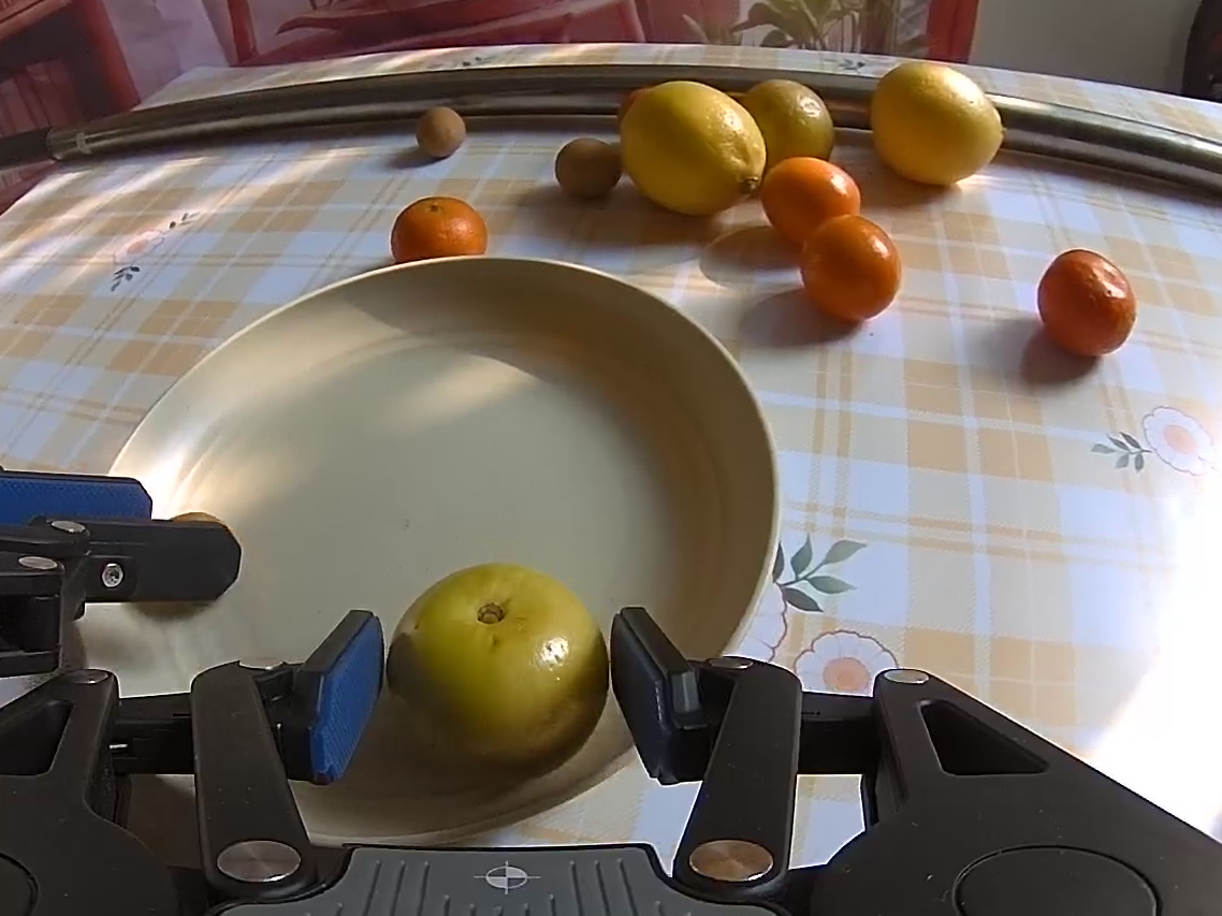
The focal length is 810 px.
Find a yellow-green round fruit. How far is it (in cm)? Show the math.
Pixel: (494, 659)
Edge pixels: (398, 625), (604, 702)
Span in pixels = √((604 - 398)² + (702 - 625)²) = 220 px
True span ≈ 3.8 cm
Distance = focal length × true span / span in pixels = 810 × 3.8 / 220 = 14.0 cm
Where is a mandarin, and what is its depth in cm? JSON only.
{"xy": [853, 271], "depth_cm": 25.0}
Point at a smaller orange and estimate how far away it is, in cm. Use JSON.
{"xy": [804, 193], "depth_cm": 28.1}
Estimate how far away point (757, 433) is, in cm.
20.3
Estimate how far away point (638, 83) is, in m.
0.380
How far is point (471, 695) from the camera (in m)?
0.126
